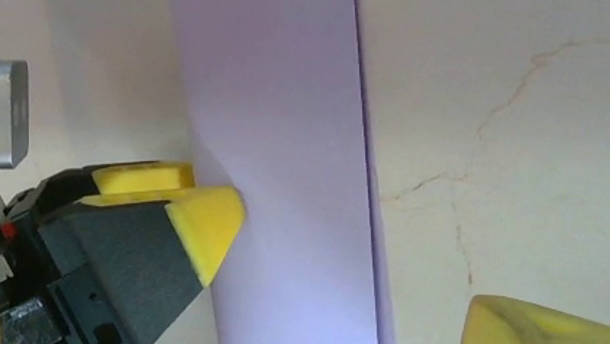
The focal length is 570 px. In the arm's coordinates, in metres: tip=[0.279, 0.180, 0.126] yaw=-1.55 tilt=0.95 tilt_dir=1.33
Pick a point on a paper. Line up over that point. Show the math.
Paper: pixel (265, 18)
Spot straight below the gripper: (559, 175)
Offset right in the image ≈ -0.127 m
Offset up in the image ≈ 0.035 m
Image right, in the arm's axes = (cos(yaw), sin(yaw)) = (cos(-1.55), sin(-1.55)) = (0.021, -1.000)
Image up, in the arm's axes = (-sin(yaw), cos(yaw)) = (1.000, 0.021)
Move = offset right × image right + offset up × image up = -0.127 × (0.021, -1.000) + 0.035 × (1.000, 0.021) = (0.032, 0.128) m
Target = tip + move = (0.279, 0.180) + (0.032, 0.128) = (0.311, 0.308) m
Distance to move = √(0.032² + 0.128²) = 0.132 m
Lined up before moving (within 0.02 m)? 0.132 ≥ 0.02, so no
